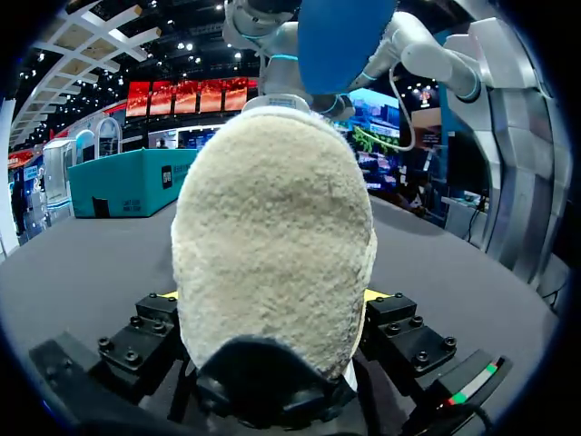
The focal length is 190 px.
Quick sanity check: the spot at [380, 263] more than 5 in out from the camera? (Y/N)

Y.

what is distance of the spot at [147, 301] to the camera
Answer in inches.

2.8

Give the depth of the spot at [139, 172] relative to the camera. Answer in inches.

11.6

